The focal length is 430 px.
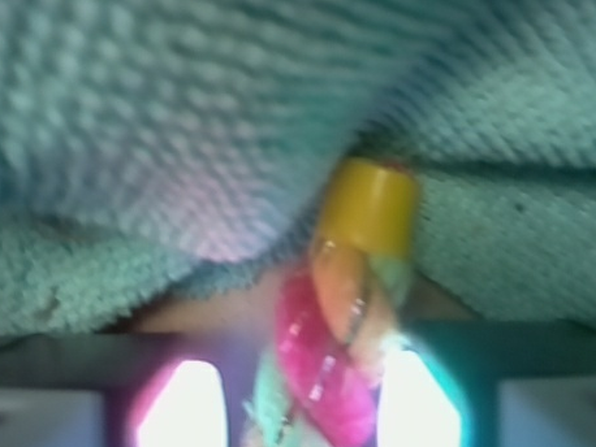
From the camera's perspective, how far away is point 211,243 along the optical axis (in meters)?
0.05

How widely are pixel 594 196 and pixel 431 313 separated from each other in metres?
0.03

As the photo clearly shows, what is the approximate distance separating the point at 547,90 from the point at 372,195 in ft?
0.07

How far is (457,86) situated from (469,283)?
0.089 feet

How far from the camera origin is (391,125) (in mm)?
51

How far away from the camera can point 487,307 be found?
60 mm

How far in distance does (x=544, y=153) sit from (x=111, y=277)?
0.06 m

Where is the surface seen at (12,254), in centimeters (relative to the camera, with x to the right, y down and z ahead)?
(-3.7, 0.4, 5.2)

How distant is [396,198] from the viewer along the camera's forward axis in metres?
0.05

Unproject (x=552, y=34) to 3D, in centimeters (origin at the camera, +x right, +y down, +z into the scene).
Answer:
(2.6, -1.9, 4.3)

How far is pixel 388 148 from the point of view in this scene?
54 millimetres

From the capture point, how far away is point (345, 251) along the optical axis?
5.5 cm

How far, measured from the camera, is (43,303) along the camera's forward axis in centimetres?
5.4

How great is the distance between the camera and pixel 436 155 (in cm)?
5.4

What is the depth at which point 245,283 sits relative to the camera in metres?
0.06

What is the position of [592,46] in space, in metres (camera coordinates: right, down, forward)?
(0.031, -0.018, 0.043)

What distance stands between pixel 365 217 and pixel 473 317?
22 millimetres
